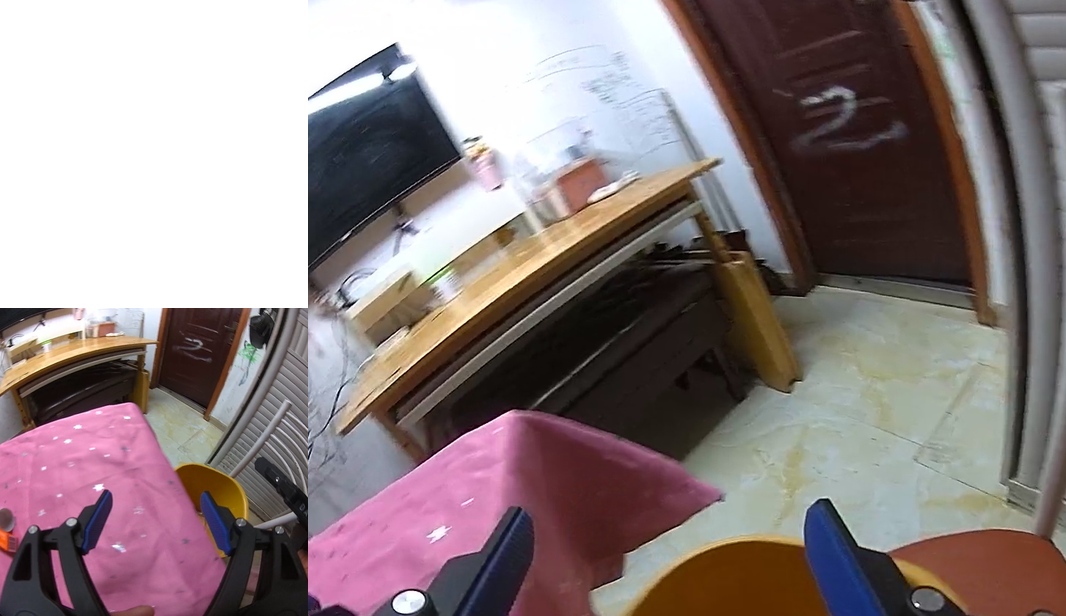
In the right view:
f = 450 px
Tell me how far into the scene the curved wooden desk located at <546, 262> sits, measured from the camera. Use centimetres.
Around 102.4 cm.
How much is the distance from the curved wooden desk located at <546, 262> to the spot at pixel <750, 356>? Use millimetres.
Estimated: 755 mm.
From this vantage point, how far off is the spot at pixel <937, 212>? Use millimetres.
That's 1346 mm.
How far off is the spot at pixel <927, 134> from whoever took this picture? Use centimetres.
Its depth is about 120.7 cm.
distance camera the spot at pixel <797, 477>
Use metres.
It's 1.110 m away.
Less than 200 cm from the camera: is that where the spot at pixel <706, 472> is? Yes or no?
yes
